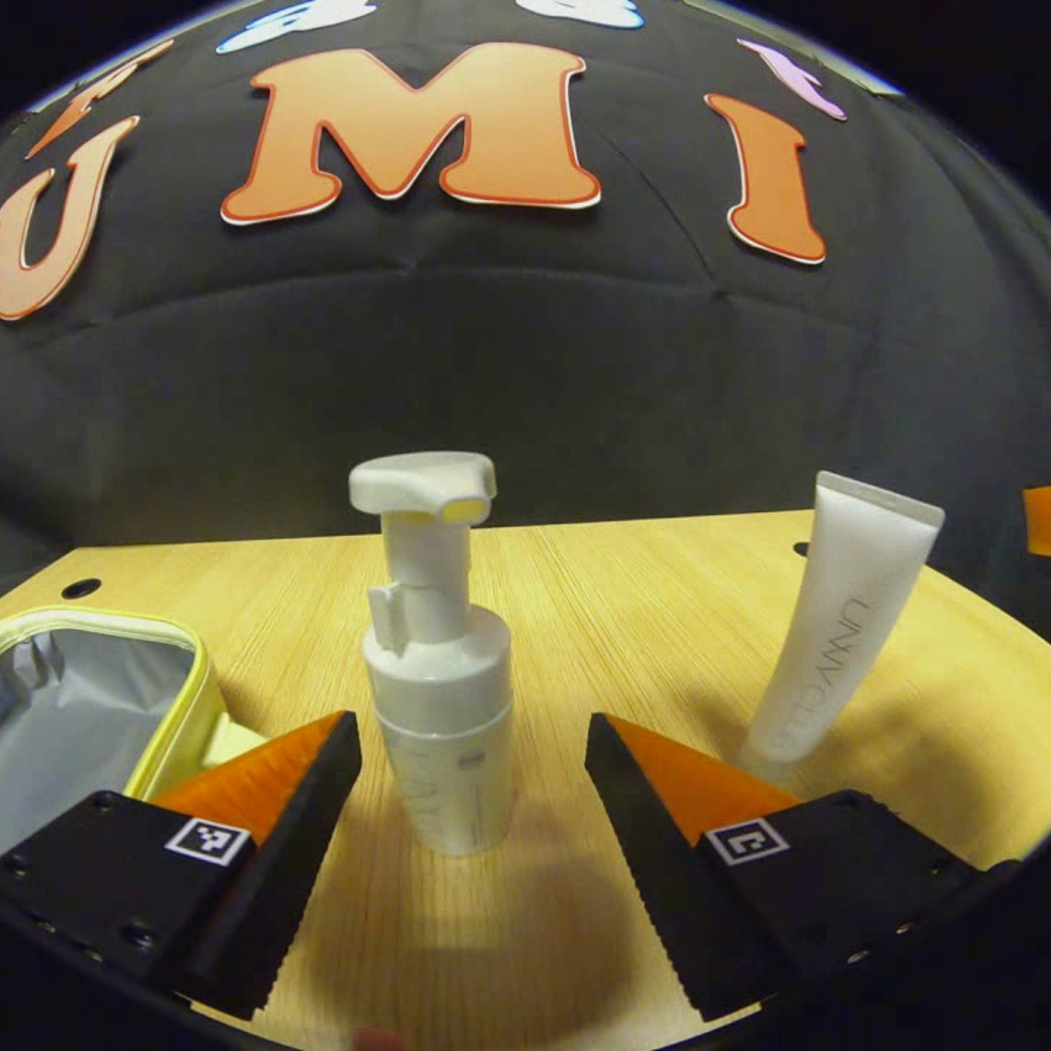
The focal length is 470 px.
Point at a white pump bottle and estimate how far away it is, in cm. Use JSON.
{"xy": [437, 686], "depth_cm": 11.6}
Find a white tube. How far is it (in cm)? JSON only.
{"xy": [842, 629], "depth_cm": 14.2}
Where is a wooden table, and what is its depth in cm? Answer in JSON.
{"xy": [593, 599], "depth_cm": 39.8}
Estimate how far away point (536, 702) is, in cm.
28.1
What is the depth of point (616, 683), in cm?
29.4
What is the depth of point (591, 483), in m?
0.531
